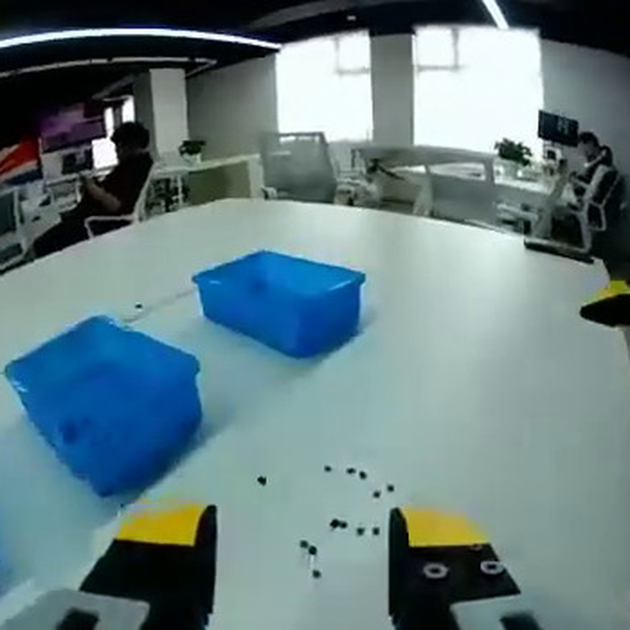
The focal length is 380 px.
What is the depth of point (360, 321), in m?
0.424
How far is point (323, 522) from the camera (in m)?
0.209
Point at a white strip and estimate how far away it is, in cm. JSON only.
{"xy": [143, 33], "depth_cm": 272.1}
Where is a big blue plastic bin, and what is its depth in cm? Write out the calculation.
Pixel: (238, 301)
Edge pixels: (197, 284), (357, 321)
Apparent size = sqrt((357 - 197)**2 + (321 - 284)**2) = 164 px
Real size ~ 18.2 cm
Distance from the camera = focal length * real size / apparent size = 380 * 18.2 / 164 = 42.2 cm
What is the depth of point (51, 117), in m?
2.223
